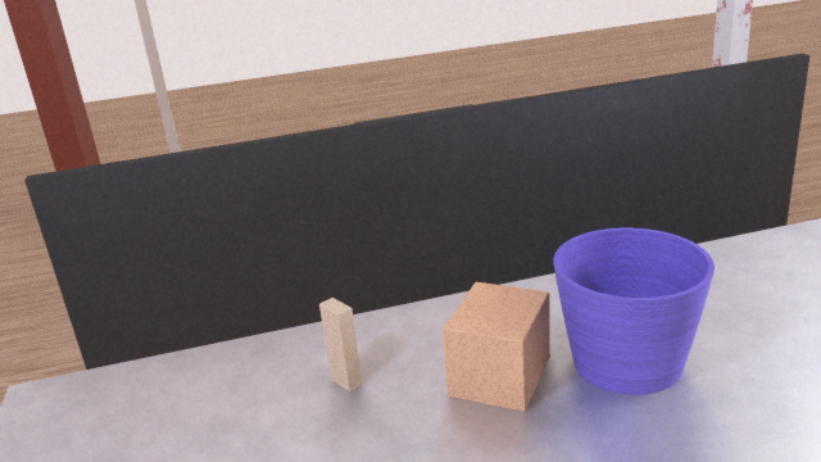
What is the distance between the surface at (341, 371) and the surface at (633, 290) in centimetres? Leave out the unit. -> 32.0
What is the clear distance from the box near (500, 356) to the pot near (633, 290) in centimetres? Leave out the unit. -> 1.0
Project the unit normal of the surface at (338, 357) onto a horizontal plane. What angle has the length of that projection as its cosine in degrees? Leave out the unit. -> 0
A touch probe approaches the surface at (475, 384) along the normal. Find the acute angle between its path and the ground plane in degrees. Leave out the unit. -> 0
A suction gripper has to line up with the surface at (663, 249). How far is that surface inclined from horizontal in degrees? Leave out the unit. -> 82
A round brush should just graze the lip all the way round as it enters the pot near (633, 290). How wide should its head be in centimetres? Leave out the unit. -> 13.9
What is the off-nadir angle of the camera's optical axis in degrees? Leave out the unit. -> 65
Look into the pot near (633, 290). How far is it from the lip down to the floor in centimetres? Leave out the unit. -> 11.3
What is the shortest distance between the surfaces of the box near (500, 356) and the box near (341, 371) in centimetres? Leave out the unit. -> 9.2
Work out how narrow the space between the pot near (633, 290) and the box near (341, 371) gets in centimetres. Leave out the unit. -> 20.2
